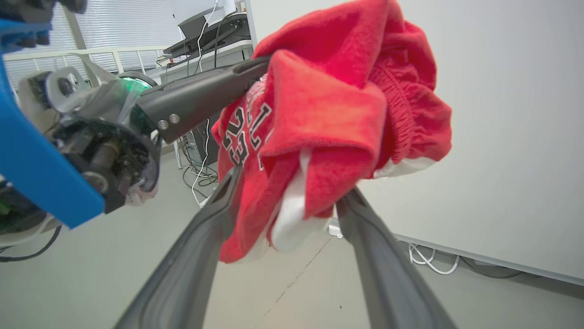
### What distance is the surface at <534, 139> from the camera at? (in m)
0.44

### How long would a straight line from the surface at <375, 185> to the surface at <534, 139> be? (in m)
0.37

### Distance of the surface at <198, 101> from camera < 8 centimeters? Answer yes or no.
no

